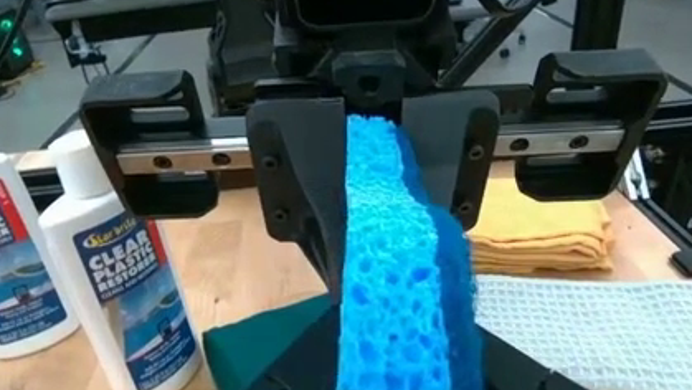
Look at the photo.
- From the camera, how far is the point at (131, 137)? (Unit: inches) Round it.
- 7 in.
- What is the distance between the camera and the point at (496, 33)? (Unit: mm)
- 539 mm.
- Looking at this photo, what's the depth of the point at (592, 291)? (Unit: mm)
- 377 mm.
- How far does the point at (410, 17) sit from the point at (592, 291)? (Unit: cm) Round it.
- 28 cm.
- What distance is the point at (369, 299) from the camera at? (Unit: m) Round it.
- 0.07 m.
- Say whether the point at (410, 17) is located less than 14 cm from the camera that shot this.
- No.
